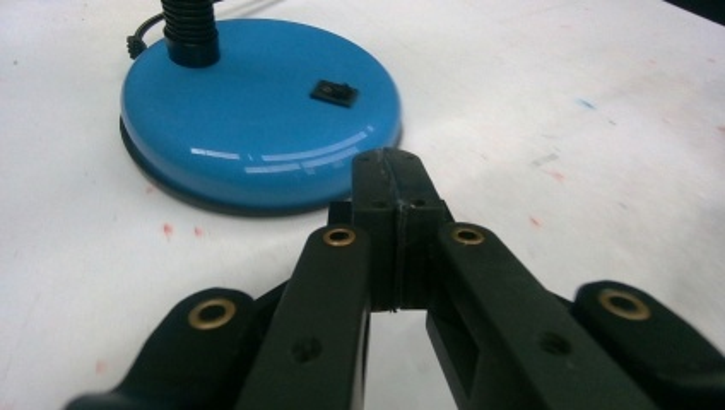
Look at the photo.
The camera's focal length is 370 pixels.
[request] Is the gap between the camera and the small black switch @ (x=334, y=93) smaller than 45cm? Answer in JSON.
[reply] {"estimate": true}
[request] Looking at this photo, would you say point (x=115, y=209) is nearer to the camera than point (x=48, y=26)? Answer in JSON.
[reply] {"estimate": true}
